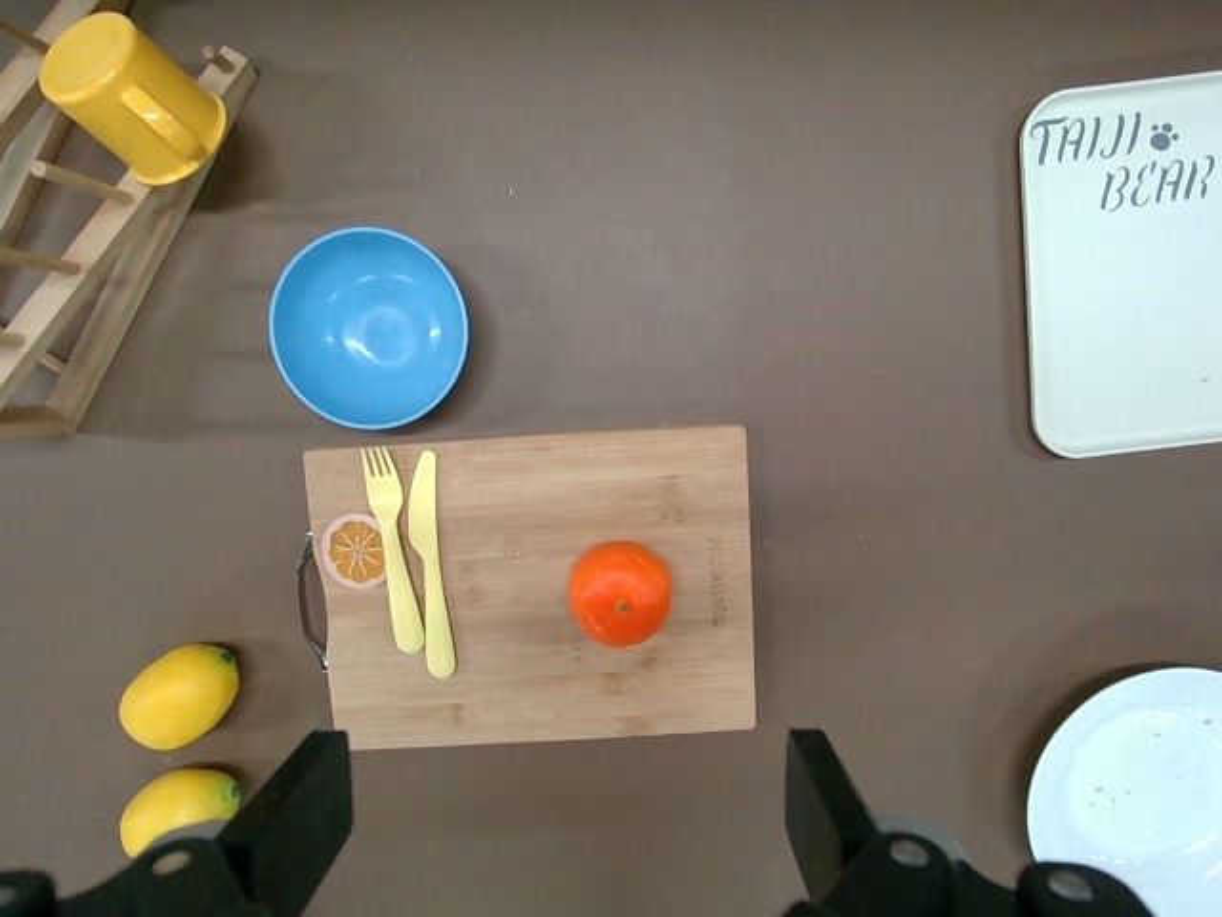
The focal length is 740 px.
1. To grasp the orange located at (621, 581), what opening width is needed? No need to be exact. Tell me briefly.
Close to 0.07 m.
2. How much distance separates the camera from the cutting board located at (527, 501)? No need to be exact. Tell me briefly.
0.55 m from the camera.
